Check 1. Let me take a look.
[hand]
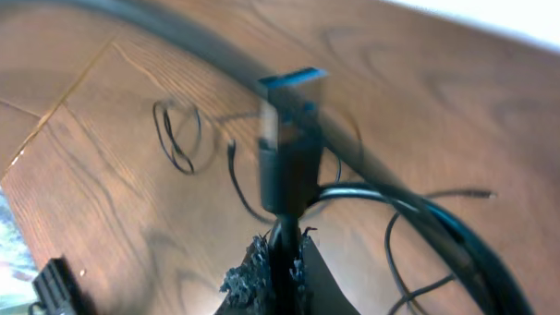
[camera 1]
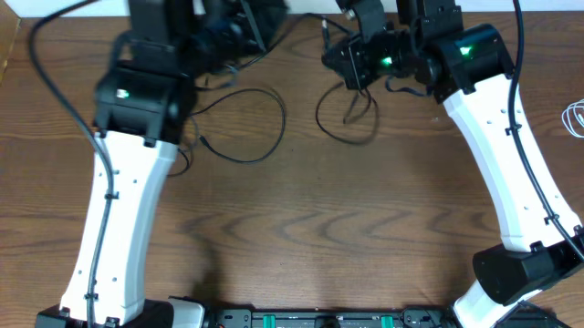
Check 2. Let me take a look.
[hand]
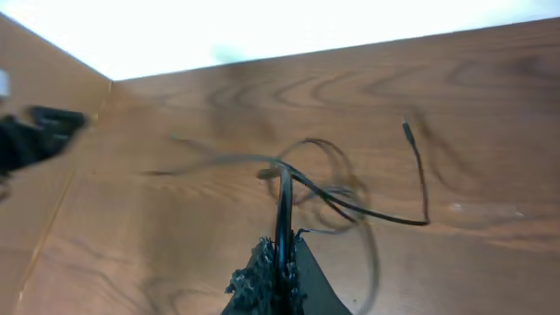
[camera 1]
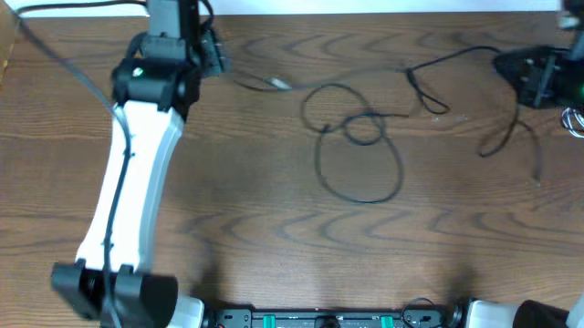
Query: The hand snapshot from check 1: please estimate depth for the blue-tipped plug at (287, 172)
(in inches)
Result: 3.6in.
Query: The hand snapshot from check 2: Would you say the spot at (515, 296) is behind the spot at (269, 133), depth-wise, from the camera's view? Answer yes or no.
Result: No.
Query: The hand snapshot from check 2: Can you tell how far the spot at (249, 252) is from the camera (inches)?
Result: 22.1in.
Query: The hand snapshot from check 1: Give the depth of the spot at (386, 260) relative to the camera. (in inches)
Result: 14.9in.
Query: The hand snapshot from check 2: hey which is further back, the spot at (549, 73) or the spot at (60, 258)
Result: The spot at (60, 258).
